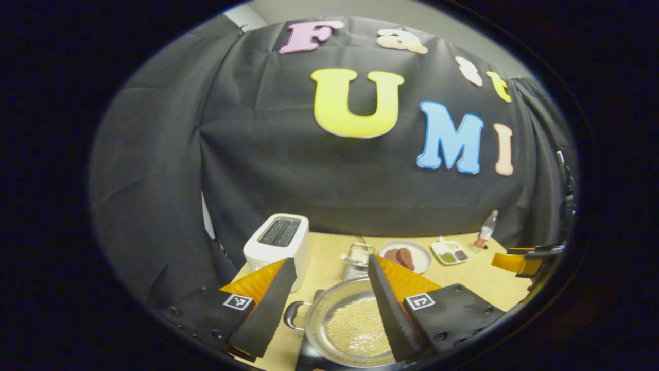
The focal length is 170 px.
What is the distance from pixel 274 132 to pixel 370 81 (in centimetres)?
43.2

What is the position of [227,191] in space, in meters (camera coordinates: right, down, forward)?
(-0.477, 0.027, 0.667)

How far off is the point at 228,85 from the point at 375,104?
25.15 inches

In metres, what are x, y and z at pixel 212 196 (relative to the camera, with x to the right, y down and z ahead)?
(-0.595, 0.053, 0.682)

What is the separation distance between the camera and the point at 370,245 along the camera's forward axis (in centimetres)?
63.0

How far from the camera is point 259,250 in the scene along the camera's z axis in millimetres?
344

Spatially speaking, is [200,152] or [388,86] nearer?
[388,86]

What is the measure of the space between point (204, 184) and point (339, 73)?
839 millimetres

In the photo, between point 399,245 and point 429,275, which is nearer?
point 429,275

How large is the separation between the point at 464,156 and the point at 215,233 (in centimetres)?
137.7

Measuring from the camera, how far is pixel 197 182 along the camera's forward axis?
58.7 cm

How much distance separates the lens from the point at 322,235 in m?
0.682

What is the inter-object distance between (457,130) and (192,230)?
126.9 cm

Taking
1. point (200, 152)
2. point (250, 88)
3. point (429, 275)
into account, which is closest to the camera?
point (429, 275)

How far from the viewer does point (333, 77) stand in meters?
0.488

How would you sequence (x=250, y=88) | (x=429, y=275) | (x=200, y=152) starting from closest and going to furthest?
(x=429, y=275) → (x=250, y=88) → (x=200, y=152)

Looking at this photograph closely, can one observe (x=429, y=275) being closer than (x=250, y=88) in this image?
Yes

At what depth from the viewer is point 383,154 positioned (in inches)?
22.49

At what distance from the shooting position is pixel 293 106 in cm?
53.2

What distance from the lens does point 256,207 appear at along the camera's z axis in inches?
27.03

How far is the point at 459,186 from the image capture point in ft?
1.883

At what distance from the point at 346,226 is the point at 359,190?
19.1 centimetres

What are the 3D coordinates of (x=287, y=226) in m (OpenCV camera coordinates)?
(-0.125, 0.134, 0.467)
